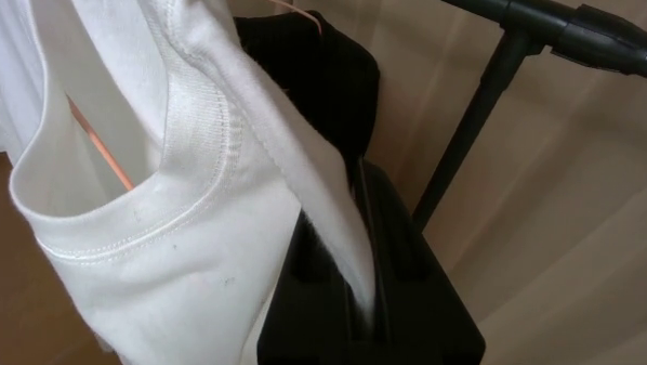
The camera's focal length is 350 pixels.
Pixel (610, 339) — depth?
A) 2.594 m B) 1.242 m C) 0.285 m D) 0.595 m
D

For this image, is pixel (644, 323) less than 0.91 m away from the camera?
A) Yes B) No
A

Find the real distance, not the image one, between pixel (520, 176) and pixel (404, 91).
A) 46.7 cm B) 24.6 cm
B

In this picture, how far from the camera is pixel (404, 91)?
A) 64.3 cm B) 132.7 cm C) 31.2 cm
A

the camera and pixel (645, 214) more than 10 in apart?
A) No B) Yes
B

